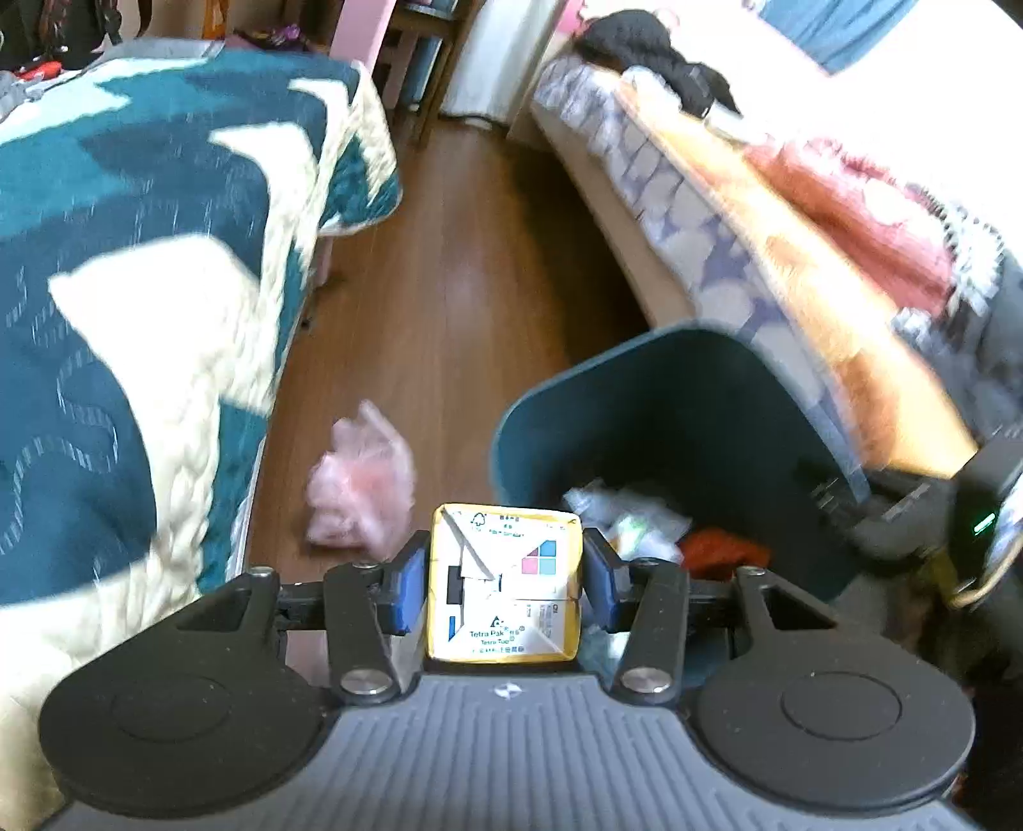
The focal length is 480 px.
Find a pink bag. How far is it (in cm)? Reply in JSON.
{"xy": [360, 486], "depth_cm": 45.0}
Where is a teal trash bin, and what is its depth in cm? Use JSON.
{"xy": [665, 408], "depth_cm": 39.6}
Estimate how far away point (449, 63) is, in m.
1.010
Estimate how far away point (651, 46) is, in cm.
100.0
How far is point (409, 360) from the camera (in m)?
0.672
